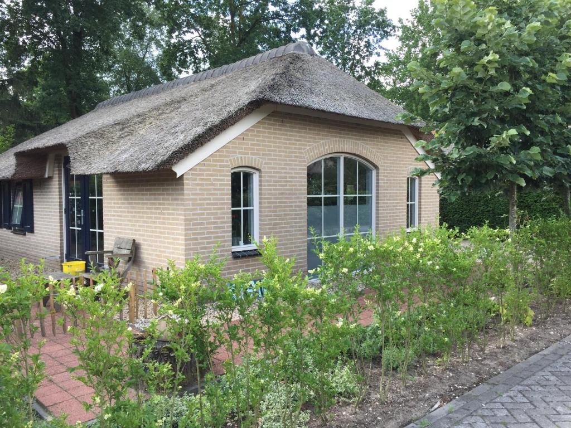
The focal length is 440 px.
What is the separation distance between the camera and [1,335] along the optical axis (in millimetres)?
2305

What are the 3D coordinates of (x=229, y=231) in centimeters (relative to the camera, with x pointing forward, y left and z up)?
(715, 90, -28)

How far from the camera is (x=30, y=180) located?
37.9 feet

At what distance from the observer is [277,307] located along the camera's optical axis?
2859mm

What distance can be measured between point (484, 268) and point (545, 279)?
1748 mm

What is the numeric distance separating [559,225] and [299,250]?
4.12 m

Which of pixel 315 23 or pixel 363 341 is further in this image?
pixel 315 23

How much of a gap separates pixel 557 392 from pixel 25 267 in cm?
442

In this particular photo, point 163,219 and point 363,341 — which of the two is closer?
point 363,341

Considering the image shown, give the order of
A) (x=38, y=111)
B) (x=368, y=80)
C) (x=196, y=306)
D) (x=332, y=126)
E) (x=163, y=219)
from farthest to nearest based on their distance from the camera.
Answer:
(x=368, y=80), (x=38, y=111), (x=332, y=126), (x=163, y=219), (x=196, y=306)

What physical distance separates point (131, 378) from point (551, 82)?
5240 millimetres

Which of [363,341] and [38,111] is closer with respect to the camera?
[363,341]

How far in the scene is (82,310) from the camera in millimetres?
2629

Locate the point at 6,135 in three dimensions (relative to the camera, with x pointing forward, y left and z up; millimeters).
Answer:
(18906, 11846, 3332)

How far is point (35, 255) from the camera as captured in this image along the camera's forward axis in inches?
457

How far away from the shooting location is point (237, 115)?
6.79 metres

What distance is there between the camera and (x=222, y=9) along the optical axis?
71.6ft

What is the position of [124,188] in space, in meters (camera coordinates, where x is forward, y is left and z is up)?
(7.85, 2.85, 0.46)

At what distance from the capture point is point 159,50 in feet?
108

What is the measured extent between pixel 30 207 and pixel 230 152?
7.50 meters

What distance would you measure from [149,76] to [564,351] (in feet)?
90.5

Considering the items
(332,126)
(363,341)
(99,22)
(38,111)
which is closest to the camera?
(363,341)

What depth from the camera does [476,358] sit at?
15.8 feet
